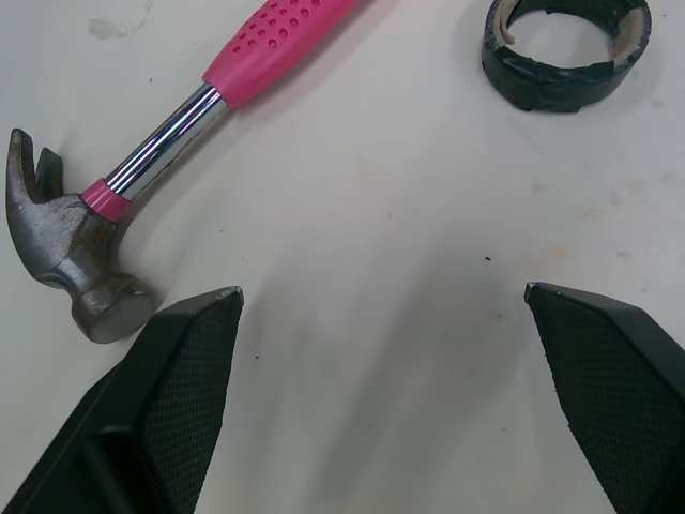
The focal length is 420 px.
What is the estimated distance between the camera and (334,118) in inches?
5.18

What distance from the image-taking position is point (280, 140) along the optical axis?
13.2 centimetres

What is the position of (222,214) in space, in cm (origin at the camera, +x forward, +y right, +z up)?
(12.9, -3.7, 1.4)

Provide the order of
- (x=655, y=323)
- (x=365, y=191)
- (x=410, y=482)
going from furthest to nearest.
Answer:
(x=365, y=191)
(x=410, y=482)
(x=655, y=323)

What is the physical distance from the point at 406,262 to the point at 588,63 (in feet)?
0.268

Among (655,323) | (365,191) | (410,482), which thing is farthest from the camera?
(365,191)

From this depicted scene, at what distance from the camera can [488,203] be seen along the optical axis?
0.116 meters

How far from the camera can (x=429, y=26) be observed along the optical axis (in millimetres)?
135

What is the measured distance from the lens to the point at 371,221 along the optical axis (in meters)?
0.120

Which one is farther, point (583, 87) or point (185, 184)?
point (185, 184)

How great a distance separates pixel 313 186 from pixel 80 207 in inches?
2.72

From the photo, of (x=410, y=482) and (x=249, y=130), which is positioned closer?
(x=410, y=482)

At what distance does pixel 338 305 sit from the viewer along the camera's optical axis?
0.115 meters

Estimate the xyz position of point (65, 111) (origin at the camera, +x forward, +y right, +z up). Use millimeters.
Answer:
(150, -101, 53)

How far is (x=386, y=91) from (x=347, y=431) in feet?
0.329

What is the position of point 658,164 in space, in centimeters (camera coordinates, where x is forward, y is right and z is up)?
(11.3, 8.6, 2.6)

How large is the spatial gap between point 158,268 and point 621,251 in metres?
0.131

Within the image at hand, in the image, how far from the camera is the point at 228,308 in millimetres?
92

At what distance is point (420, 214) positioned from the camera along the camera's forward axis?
11.8cm

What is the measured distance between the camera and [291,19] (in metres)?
0.129

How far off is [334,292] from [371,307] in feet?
0.037

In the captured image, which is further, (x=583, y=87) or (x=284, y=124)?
(x=284, y=124)

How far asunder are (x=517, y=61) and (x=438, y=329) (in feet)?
0.248
